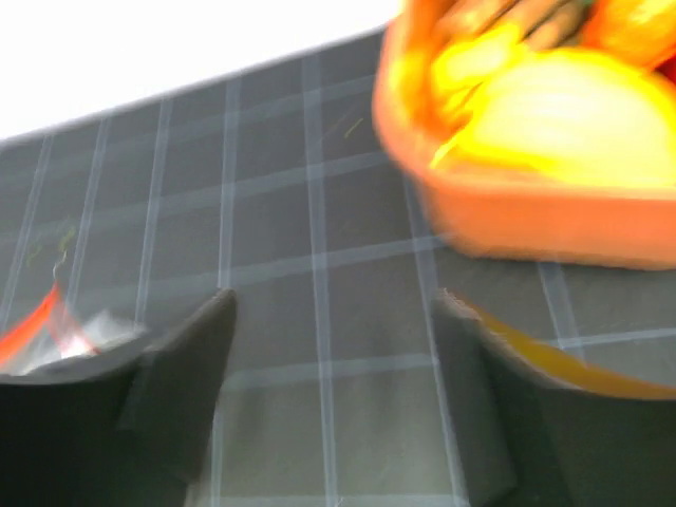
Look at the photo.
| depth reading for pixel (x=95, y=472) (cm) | 7 |
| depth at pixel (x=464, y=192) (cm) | 25 |
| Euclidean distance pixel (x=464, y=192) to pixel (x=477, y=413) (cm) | 17 |
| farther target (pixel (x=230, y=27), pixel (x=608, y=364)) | pixel (x=230, y=27) |
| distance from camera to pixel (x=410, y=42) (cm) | 29 |
